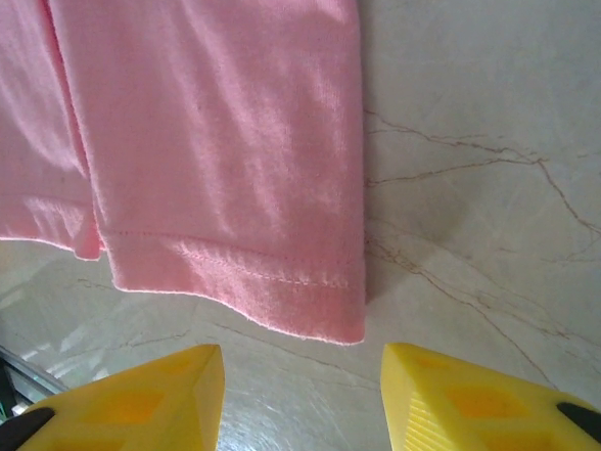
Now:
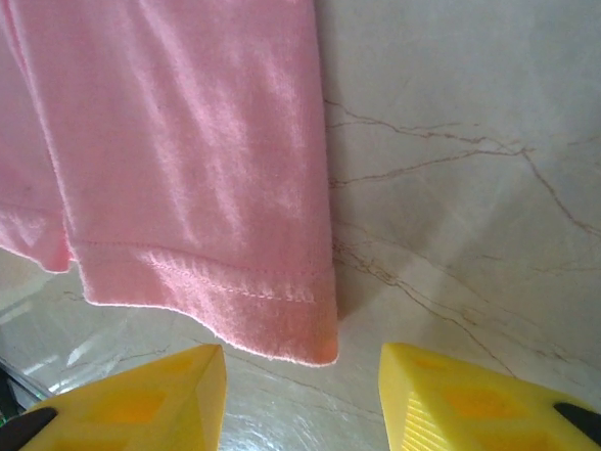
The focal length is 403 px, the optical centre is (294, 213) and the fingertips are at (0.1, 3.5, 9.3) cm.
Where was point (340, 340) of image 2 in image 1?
[366, 322]
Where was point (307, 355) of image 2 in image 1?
[338, 335]
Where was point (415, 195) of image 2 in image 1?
[441, 195]
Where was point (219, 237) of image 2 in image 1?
[256, 229]
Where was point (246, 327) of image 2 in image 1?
[281, 311]
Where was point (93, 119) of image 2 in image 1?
[129, 115]
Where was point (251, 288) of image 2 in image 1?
[289, 275]
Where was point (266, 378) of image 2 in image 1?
[288, 359]
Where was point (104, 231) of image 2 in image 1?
[136, 222]
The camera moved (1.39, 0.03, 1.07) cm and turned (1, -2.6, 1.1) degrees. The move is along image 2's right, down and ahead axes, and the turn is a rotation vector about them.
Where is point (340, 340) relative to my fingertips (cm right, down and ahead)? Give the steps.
Same point in image 1: (366, 322)
Lens distortion: small
Corrected for the turn = (366, 322) rotated by (-1, 2.6, -1.1) degrees = (388, 329)
Shift in x = 388 − 340 = 48 px
Pixels from centre = 388 − 294 = 94 px
Depth = (focal length × move right − pixels from centre × move ahead) ÷ shift = (403 × 1.39 − 94 × 1.07) ÷ 48 = (560.17 − 100.58) ÷ 48 = 459.59 ÷ 48 = 9.6 cm
Right of the camera = (x − centre x) × depth ÷ focal length = (340 − 294) × 9.6 ÷ 403 = 1.1 cm
Down from the camera = (y − centre y) × depth ÷ focal length = (340 − 213) × 9.6 ÷ 403 = 3.0 cm
From the fingertips = (right, down, depth) − fingertips = (1.1, 3.0, 9.6) − (0.1, 3.5, 9.3) = (1.0, -0.5, 0.3) cm
If I closed now, would that point be between the fingertips? yes
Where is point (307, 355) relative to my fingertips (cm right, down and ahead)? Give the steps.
Same point in image 1: (338, 335)
Lens distortion: small
Corrected for the turn = (338, 335) rotated by (-1, 2.6, -1.1) degrees = (359, 342)
Shift in x = 359 − 307 = 52 px
Pixels from centre = 359 − 294 = 65 px
Depth = (focal length × move right − pixels from centre × move ahead) ÷ shift = (403 × 1.39 − 65 × 1.07) ÷ 52 = (560.17 − 69.55) ÷ 52 = 490.62 ÷ 52 = 9.4 cm
Right of the camera = (x − centre x) × depth ÷ focal length = (307 − 294) × 9.4 ÷ 403 = 0.3 cm
Down from the camera = (y − centre y) × depth ÷ focal length = (355 − 213) × 9.4 ÷ 403 = 3.3 cm
From the fingertips = (right, down, depth) − fingertips = (0.3, 3.3, 9.4) − (0.1, 3.5, 9.3) = (0.2, -0.2, 0.1) cm
If I closed now, would that point be between the fingertips? yes
